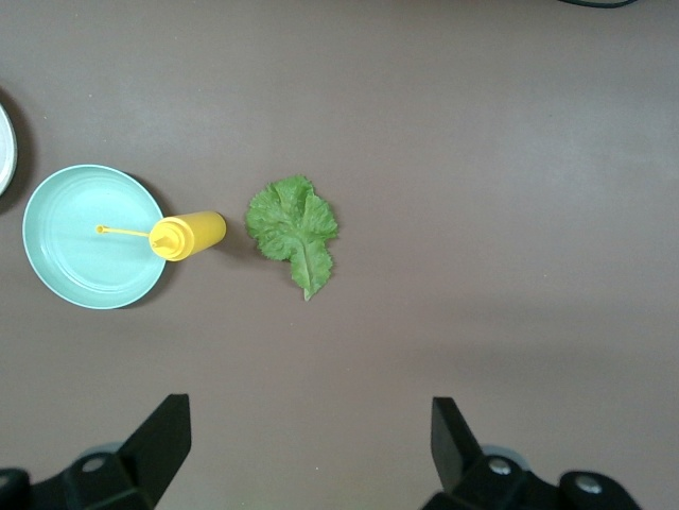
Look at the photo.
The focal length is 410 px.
How far away does the yellow squeeze bottle sit from the point where this was shot? I need it in cm. Roughly is fine. -> 44 centimeters.
Is my end effector aligned on the green lettuce leaf inside 4 centimeters? -> No.
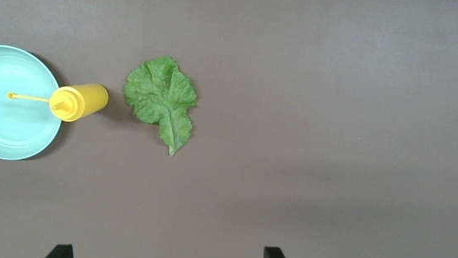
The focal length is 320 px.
How far away does the lettuce sit from the point where this was shot? I need it in cm. Roughly is fine. -> 56 centimeters.
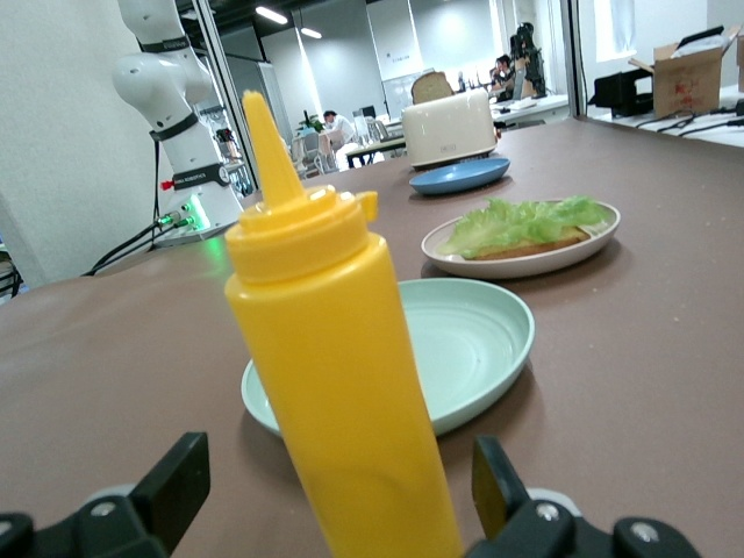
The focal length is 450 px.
How far away does the bottle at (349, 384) sit from the point where this was shot? I need it in cm. Roughly is fine. -> 11 centimeters.
